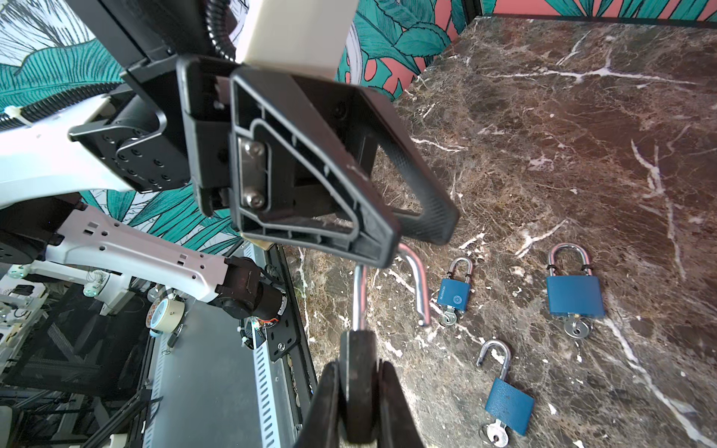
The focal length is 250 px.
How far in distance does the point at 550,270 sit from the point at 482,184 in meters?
0.158

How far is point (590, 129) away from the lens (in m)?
0.347

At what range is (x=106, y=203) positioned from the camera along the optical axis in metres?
0.583

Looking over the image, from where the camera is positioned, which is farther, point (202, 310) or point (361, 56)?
point (202, 310)

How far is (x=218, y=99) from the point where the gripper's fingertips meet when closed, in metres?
0.116

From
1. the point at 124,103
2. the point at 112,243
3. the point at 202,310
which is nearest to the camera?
the point at 124,103

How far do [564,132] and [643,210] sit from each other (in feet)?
0.472

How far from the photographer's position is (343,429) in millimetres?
66

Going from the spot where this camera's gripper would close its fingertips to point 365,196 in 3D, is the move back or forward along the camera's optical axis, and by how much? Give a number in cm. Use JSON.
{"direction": "back", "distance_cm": 1.8}

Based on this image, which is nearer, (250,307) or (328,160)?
(328,160)

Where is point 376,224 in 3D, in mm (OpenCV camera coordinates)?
(6, -2, 77)

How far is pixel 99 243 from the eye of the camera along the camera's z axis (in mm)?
318

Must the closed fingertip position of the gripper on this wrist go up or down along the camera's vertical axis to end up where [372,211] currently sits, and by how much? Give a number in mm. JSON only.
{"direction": "up", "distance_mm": 56}

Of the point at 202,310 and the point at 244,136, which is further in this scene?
the point at 202,310

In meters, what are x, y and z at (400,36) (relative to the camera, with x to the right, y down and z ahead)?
(0.113, -0.453, 0.622)

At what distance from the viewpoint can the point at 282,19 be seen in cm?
10.5

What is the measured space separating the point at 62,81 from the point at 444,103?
2.377ft

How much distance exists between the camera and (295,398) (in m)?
0.419

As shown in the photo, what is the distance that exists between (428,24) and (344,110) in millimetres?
693

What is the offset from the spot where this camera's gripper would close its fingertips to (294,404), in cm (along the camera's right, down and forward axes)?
(-9.8, 21.2, 31.6)

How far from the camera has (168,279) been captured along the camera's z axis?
0.373m

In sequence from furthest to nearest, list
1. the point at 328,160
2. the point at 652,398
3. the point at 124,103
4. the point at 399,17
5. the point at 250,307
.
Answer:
1. the point at 399,17
2. the point at 250,307
3. the point at 652,398
4. the point at 124,103
5. the point at 328,160

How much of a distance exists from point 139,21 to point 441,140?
46.5cm

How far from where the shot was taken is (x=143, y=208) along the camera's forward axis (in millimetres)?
622

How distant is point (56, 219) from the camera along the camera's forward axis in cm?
29.6

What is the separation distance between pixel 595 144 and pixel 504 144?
0.110 metres

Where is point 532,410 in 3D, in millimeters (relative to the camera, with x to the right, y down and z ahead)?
(181, 169, 255)
